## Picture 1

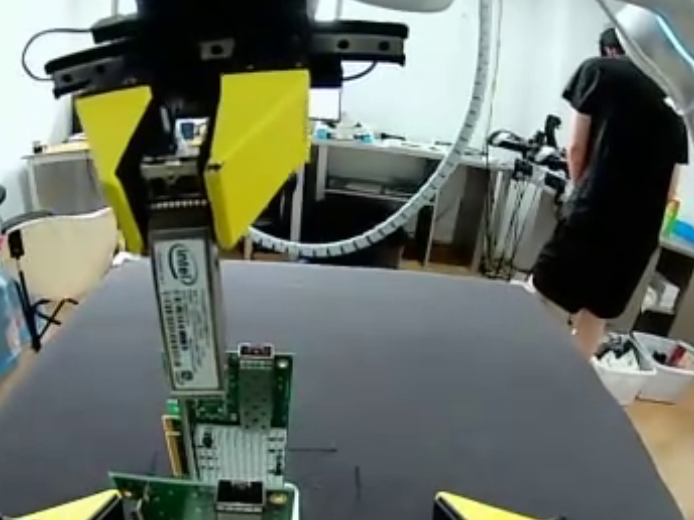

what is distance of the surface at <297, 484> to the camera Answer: 28.6 centimetres
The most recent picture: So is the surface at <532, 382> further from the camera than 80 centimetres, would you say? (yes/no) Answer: no
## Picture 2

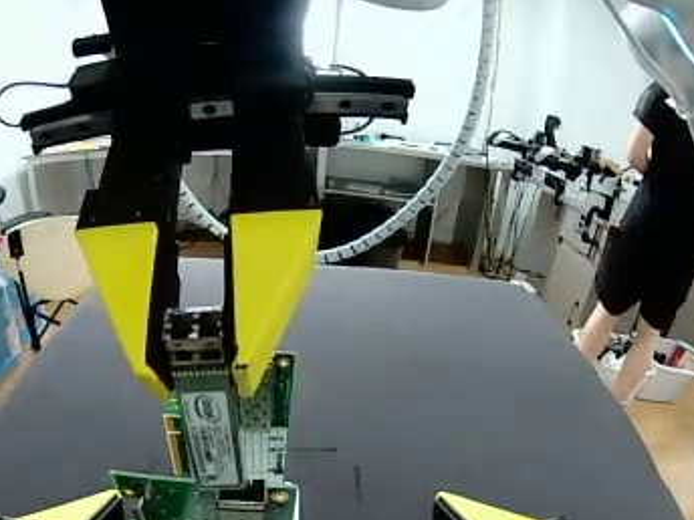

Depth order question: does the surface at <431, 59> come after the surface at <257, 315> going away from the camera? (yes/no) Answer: yes
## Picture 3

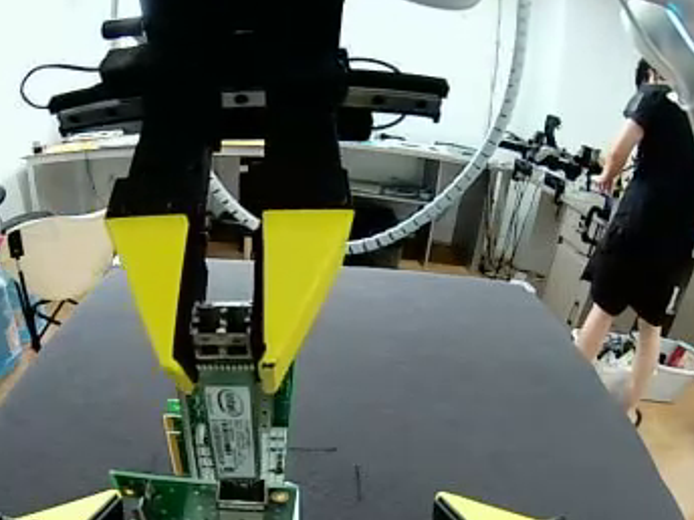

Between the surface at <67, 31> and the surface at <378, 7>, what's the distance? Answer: 227.4 centimetres
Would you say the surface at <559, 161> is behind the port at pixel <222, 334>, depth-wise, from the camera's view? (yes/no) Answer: yes
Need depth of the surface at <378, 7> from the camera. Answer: 257.3 centimetres
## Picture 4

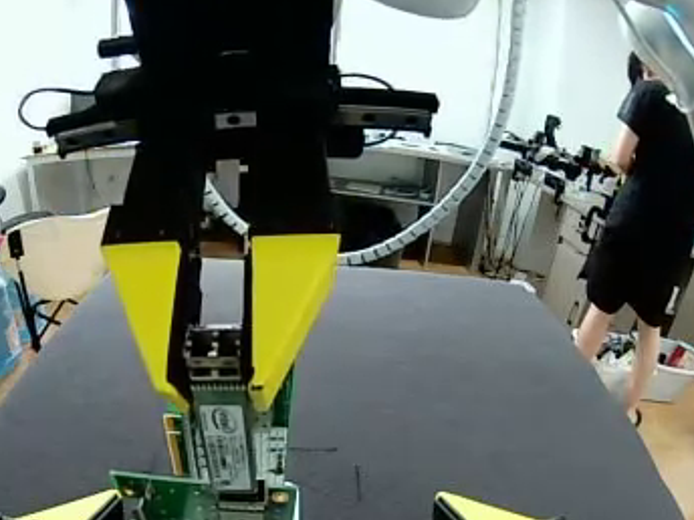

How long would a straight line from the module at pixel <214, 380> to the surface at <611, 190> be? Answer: 225.3 centimetres
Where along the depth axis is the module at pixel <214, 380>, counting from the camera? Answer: 10.4 centimetres
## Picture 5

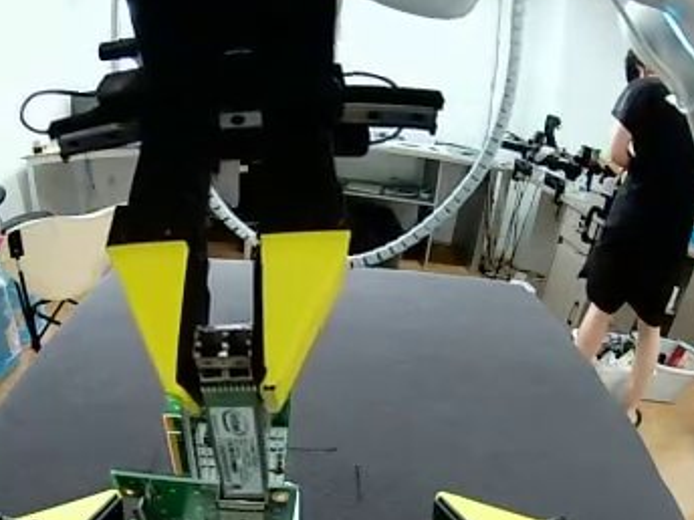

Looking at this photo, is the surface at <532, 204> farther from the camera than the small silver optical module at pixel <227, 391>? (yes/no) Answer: yes
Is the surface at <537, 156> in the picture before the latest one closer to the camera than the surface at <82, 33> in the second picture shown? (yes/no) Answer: yes
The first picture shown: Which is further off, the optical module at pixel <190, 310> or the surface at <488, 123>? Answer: the surface at <488, 123>
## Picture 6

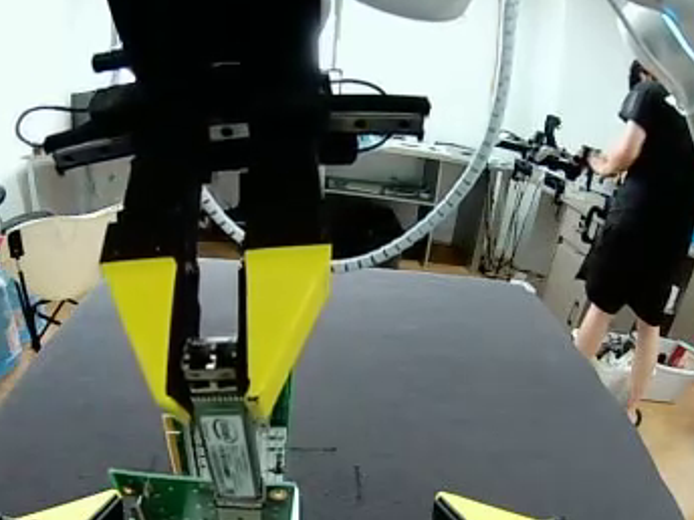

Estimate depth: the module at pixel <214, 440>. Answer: 10.5 centimetres
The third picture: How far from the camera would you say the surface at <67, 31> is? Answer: 241.2 centimetres
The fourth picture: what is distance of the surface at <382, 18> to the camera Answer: 260.5 centimetres
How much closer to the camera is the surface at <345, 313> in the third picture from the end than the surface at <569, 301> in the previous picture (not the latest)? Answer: 133.1 centimetres
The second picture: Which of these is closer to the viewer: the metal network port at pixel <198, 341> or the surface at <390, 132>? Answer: the metal network port at pixel <198, 341>
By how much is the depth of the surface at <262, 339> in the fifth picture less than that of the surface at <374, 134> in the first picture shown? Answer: 254.7 centimetres
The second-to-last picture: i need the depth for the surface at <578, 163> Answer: 185.7 centimetres
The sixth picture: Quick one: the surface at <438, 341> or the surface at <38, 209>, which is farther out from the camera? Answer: the surface at <38, 209>
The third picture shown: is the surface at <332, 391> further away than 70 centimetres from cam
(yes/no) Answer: no
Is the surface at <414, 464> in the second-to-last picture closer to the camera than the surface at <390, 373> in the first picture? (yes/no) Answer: yes
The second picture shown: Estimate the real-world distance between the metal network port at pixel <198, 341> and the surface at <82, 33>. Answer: 362.8 centimetres
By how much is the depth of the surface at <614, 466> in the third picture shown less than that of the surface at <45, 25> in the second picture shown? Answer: 180.1 centimetres
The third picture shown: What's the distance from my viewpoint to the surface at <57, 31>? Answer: 229.0 centimetres
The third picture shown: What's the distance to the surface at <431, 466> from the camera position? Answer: 31.8 centimetres
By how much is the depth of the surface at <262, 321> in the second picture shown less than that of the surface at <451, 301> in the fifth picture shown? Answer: 49.9 centimetres
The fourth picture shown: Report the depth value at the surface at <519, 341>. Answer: 53.1 centimetres
